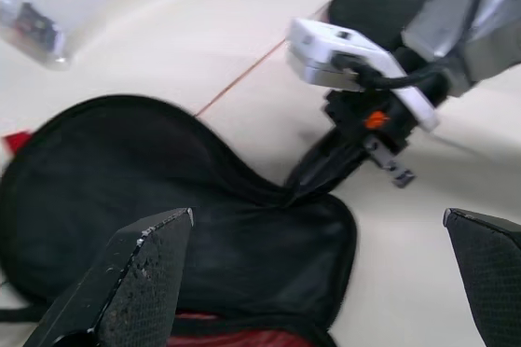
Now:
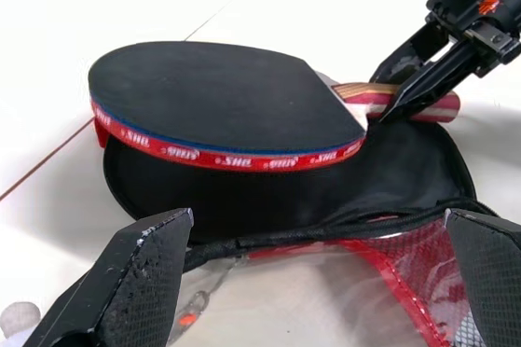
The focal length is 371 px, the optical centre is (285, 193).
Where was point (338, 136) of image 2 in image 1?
moved
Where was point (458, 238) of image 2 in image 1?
on the gripper
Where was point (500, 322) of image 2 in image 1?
on the gripper
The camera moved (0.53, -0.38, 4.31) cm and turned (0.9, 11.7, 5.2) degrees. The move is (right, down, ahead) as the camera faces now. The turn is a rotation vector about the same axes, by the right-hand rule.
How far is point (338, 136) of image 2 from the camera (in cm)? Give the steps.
Match in image 1: it moved, so can't triangulate
Depth ~ 19.8 cm
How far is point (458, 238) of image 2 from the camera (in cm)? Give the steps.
Match in image 1: it moves with the camera, so can't triangulate
Depth ~ 9.3 cm
